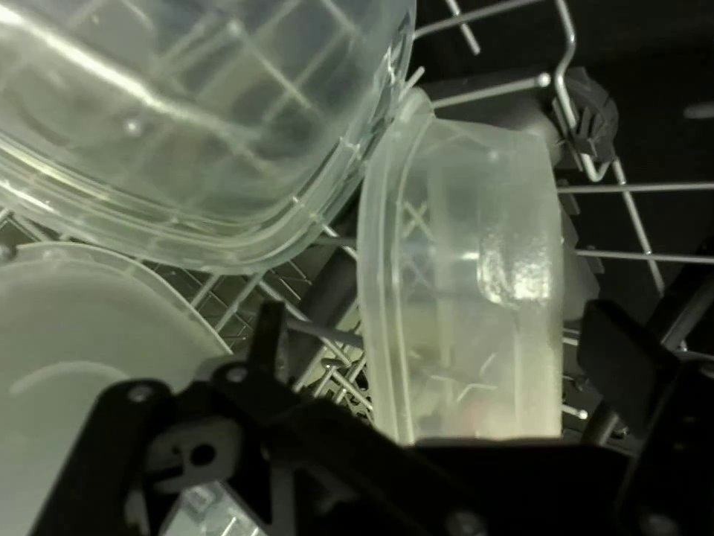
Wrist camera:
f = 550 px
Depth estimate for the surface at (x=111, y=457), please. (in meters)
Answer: Roughly 0.09 meters.
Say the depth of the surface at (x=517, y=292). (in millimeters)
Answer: Roughly 175 millimeters.
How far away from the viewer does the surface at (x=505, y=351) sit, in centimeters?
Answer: Roughly 18 centimeters.
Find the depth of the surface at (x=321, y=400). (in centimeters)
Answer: Roughly 10 centimeters.
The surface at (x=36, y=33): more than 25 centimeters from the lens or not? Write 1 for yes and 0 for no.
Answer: 0
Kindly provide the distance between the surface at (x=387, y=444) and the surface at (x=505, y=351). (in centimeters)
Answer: Roughly 10 centimeters.
